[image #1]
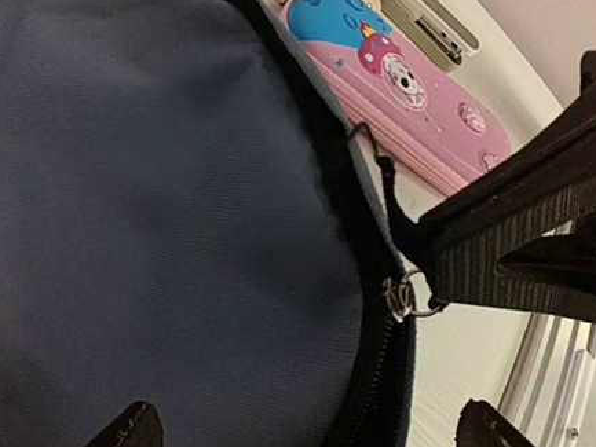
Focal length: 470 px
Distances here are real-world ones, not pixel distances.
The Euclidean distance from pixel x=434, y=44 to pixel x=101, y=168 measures 33.7 cm.
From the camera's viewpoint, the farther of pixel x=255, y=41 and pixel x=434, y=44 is pixel x=434, y=44.
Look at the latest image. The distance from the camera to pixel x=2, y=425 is 13.9 cm.
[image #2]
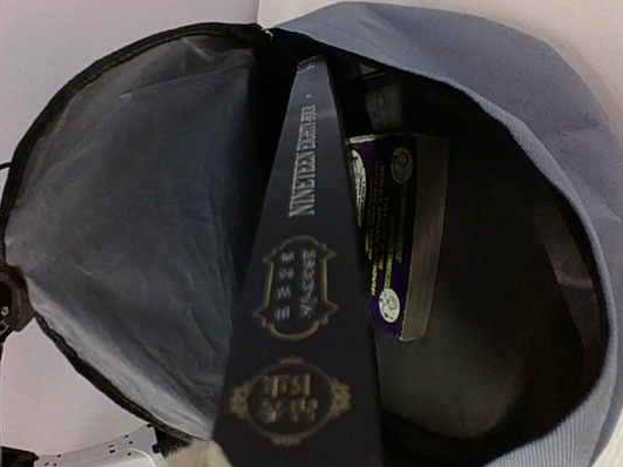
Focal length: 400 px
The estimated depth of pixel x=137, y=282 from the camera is 24.1 cm.
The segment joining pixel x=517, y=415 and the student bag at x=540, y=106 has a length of 16.4 cm.
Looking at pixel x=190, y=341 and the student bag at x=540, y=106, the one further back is pixel x=190, y=341.
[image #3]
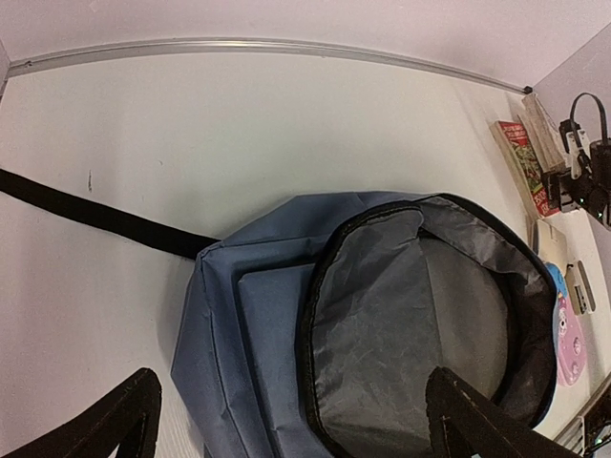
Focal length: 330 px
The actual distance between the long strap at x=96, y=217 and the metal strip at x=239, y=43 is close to 31.6 cm.
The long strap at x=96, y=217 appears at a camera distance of 28.9 cm.
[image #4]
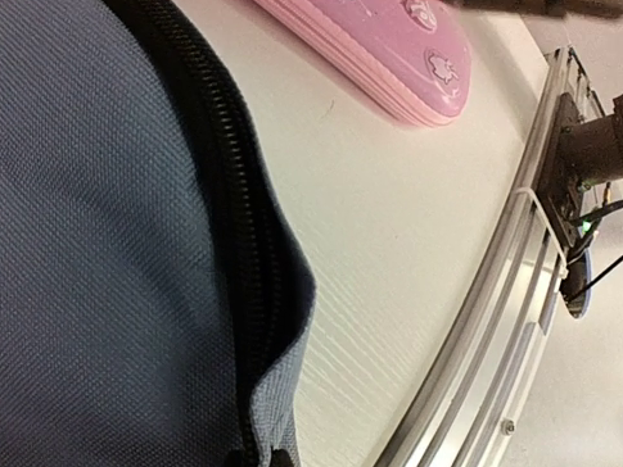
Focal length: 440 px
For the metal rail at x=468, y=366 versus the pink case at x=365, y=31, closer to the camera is the pink case.
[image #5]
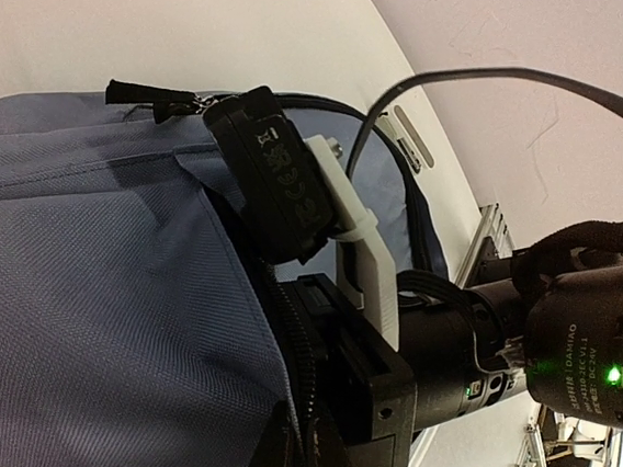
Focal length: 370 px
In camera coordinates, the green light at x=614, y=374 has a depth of 8.0 cm.
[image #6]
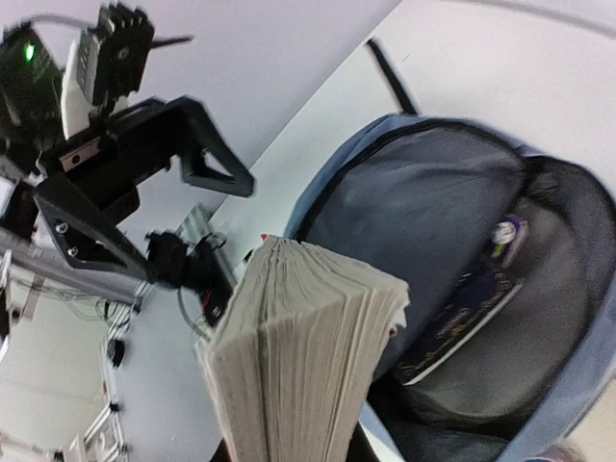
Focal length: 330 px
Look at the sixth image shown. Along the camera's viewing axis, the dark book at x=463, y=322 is 28.1 cm out.
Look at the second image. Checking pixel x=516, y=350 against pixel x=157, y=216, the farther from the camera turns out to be pixel x=157, y=216.
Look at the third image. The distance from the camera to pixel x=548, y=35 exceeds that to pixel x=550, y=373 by 20.7 cm.
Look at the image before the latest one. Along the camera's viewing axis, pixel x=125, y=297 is 13.2 cm out.
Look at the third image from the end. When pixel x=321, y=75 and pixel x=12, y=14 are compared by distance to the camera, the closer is pixel x=12, y=14.
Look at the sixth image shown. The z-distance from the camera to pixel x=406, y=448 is 25.0 cm.
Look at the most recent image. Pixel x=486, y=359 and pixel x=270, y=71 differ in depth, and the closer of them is pixel x=486, y=359.
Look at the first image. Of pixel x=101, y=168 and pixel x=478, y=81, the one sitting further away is pixel x=478, y=81.
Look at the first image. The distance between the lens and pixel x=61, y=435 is 14.9 cm.
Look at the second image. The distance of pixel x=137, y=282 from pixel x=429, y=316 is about 18.6 cm.
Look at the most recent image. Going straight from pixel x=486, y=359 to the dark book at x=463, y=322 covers 4.6 cm.
